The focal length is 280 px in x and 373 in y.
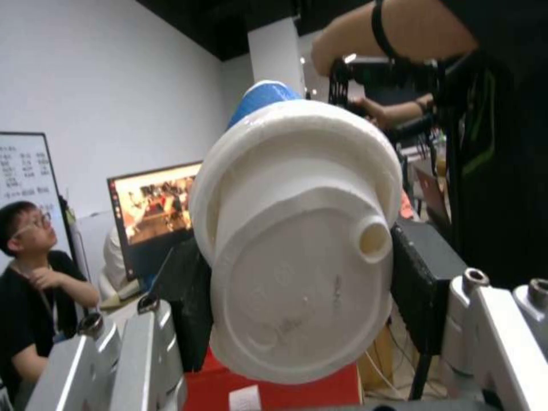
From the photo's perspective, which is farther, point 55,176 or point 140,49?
point 140,49

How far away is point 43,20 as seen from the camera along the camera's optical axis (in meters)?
2.43

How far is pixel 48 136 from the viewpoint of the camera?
2.42 meters

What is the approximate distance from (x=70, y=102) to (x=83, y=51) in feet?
1.48

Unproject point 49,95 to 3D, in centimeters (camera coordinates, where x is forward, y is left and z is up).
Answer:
(245.0, 197.8, 75.6)

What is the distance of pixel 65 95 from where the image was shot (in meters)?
2.58

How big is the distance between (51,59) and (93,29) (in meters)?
0.57

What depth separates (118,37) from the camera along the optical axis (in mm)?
3146

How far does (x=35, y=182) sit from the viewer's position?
89.31 inches

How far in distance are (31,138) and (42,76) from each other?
46.1cm

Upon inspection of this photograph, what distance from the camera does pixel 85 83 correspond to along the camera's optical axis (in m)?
2.76

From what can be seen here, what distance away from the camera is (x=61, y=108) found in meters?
2.54

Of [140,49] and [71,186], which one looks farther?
[140,49]

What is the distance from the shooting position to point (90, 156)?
108.64 inches

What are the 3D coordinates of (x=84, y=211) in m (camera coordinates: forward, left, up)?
(2.611, 1.778, -0.018)

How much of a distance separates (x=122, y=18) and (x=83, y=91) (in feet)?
3.05
